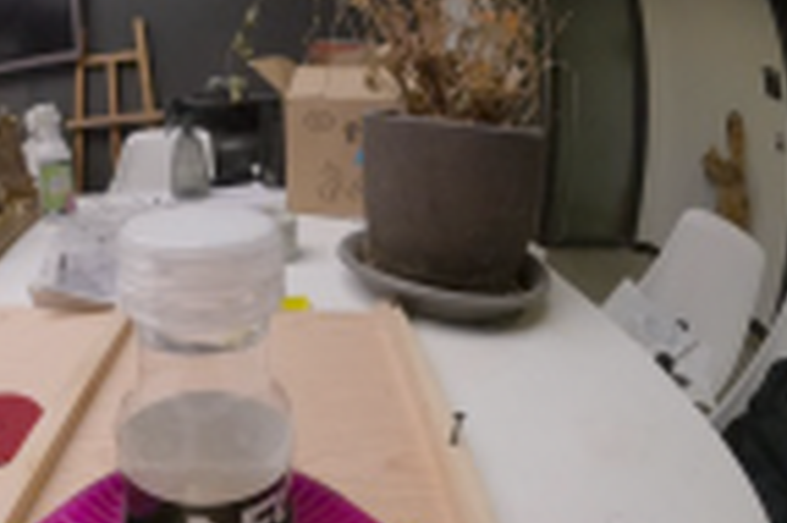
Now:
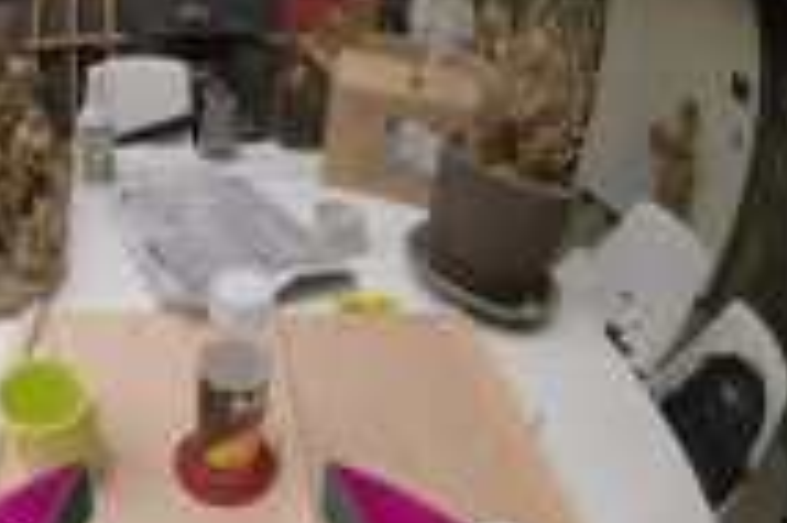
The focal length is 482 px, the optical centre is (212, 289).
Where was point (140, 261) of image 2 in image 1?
[44, 268]
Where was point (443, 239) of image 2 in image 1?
[373, 223]
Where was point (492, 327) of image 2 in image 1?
[450, 327]
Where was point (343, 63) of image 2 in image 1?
[299, 78]
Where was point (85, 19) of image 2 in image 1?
[124, 98]
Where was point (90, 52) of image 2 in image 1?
[130, 129]
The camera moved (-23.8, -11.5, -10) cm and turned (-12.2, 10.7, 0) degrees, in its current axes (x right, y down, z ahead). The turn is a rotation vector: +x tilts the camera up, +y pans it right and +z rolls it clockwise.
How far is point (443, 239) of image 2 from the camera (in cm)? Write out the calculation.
Same point in image 1: (373, 223)
Lens distortion: too large to triangulate
Estimated depth ≈ 61.4 cm
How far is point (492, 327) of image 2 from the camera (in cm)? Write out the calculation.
Same point in image 1: (450, 327)
Lens distortion: too large to triangulate
Estimated depth ≈ 58.0 cm
